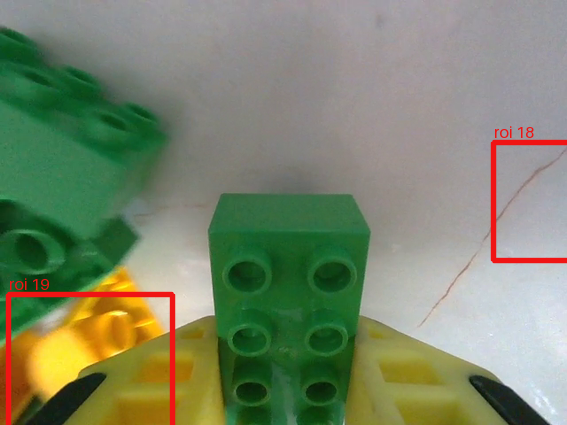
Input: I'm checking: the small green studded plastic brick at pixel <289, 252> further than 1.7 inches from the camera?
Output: yes
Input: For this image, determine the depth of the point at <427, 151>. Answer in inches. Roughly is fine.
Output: The estimated depth of the point at <427, 151> from the camera is 4 inches.
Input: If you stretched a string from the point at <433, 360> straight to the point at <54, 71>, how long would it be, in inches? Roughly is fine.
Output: The direct distance between the point at <433, 360> and the point at <54, 71> works out to 4 inches.
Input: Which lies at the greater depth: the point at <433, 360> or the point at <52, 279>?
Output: Of the point at <433, 360> and the point at <52, 279>, the camera is farther from the point at <52, 279>.
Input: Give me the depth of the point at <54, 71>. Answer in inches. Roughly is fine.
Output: The camera sees the point at <54, 71> at a depth of 3 inches.
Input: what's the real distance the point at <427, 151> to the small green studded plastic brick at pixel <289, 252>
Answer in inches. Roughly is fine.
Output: The actual distance between the point at <427, 151> and the small green studded plastic brick at pixel <289, 252> is close to 2 inches.
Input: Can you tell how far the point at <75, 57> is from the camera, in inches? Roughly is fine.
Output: The point at <75, 57> lies at roughly 4 inches from the camera.
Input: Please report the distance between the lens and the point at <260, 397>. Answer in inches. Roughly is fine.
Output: The distance between the lens and the point at <260, 397> is 3 inches.
